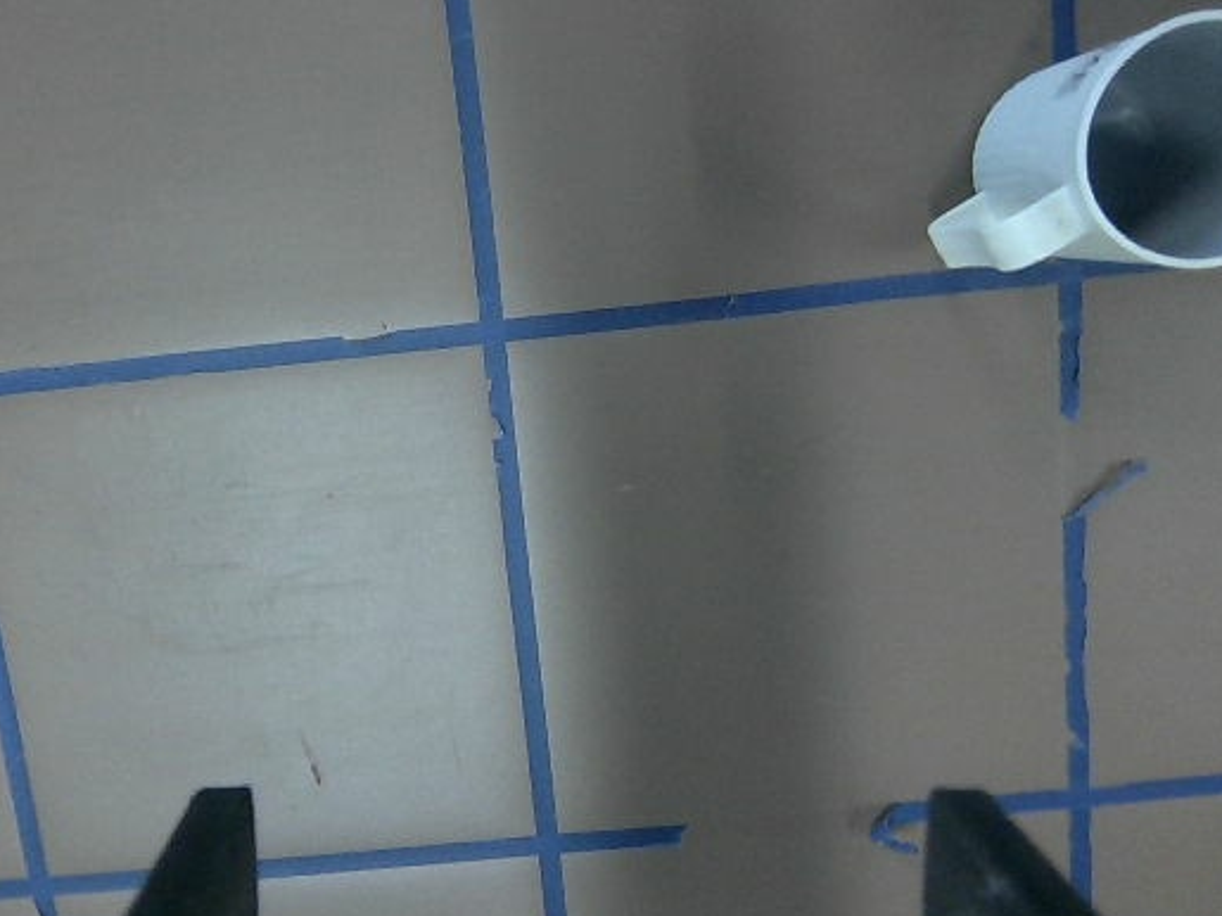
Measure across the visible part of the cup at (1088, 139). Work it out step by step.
True size ≈ 6.8 cm
Edges: (1088, 52), (1090, 256)
Size in pixels = √((1090 − 1088)² + (256 − 52)²) = 204 px
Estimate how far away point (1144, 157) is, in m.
0.44
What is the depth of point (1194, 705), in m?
0.49
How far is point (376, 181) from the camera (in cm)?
45.9
